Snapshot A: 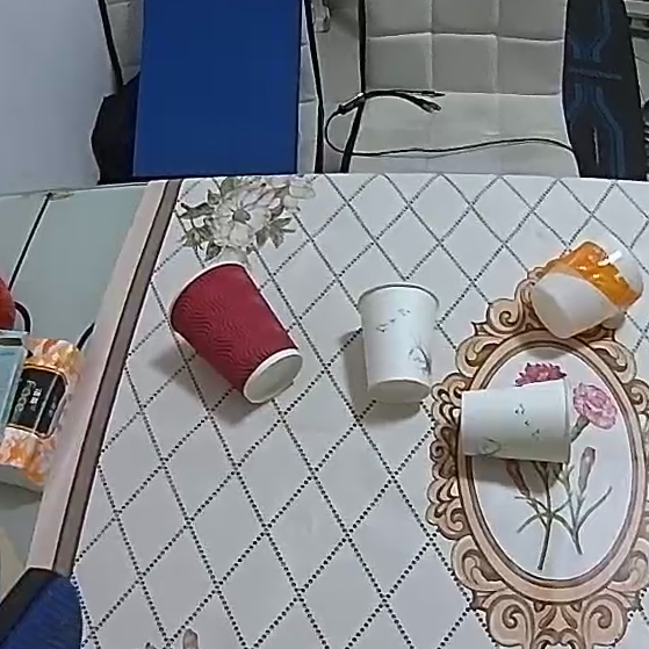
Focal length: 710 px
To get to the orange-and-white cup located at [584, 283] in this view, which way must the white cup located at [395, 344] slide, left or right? right
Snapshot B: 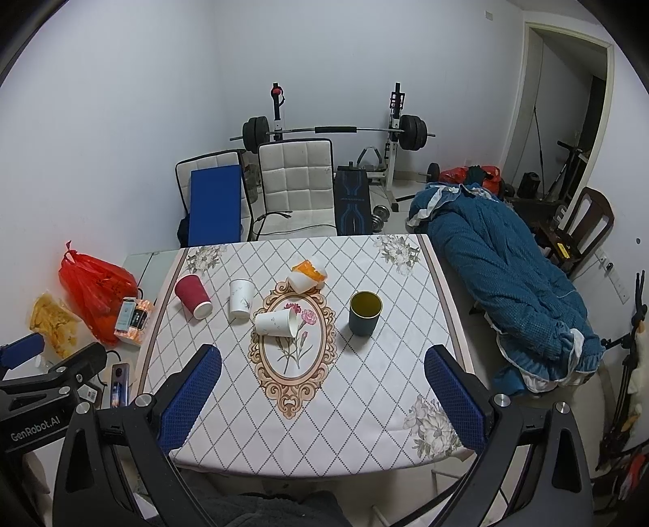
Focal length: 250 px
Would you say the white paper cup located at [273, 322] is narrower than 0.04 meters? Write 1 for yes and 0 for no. 0
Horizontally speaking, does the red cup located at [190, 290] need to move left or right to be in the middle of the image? right
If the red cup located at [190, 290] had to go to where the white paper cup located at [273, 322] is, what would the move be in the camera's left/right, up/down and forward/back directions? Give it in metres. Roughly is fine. 0.25 right / 0.07 down / 0.06 back
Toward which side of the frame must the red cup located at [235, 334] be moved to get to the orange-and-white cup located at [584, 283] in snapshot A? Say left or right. right
